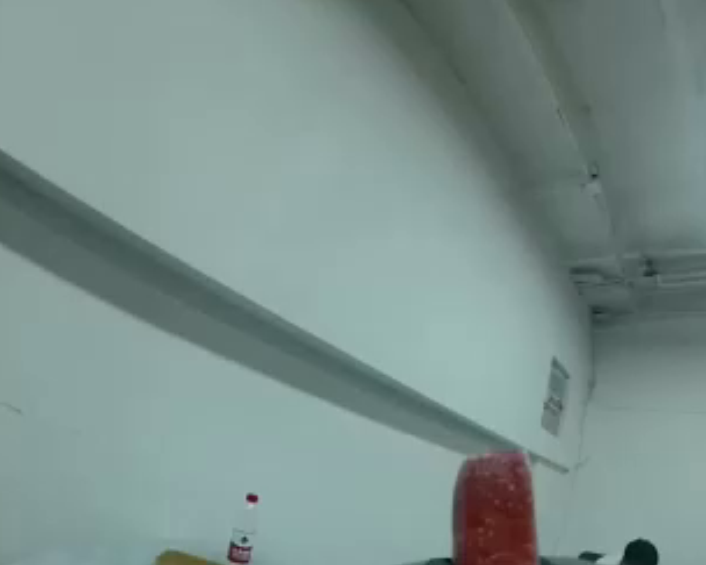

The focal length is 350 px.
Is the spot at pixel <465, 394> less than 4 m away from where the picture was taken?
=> Yes
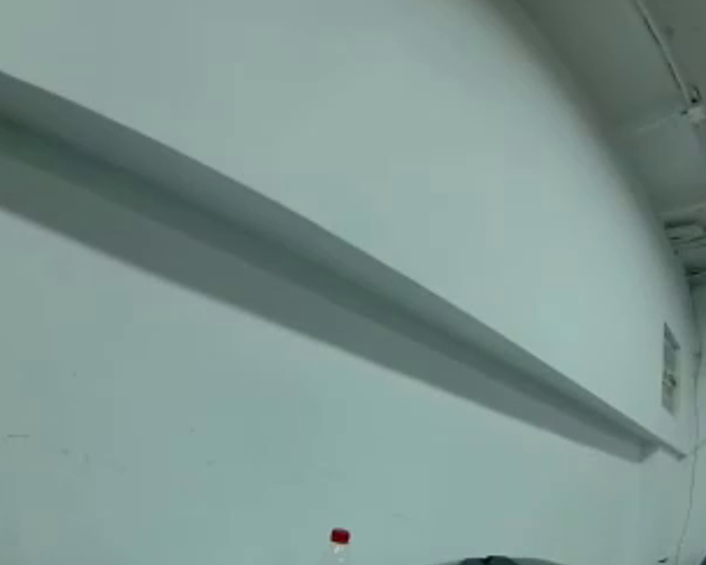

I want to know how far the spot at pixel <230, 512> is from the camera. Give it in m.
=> 0.63 m
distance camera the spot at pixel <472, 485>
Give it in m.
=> 0.89 m
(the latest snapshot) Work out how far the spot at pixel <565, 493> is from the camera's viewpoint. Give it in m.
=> 1.06 m
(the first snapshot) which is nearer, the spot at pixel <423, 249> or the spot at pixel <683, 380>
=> The spot at pixel <423, 249>
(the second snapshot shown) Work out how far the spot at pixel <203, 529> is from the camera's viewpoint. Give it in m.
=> 0.60 m
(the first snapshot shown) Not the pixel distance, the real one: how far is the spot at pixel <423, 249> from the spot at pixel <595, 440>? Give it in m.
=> 2.36 m
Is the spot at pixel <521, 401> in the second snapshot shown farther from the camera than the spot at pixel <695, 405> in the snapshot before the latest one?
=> No
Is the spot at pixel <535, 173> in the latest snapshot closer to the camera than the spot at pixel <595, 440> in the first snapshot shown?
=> Yes
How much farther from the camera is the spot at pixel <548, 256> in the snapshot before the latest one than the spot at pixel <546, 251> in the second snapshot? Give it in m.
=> 1.33 m
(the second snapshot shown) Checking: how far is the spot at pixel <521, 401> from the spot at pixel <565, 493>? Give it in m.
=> 0.51 m
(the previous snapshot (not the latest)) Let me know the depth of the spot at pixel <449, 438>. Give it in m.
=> 1.71 m
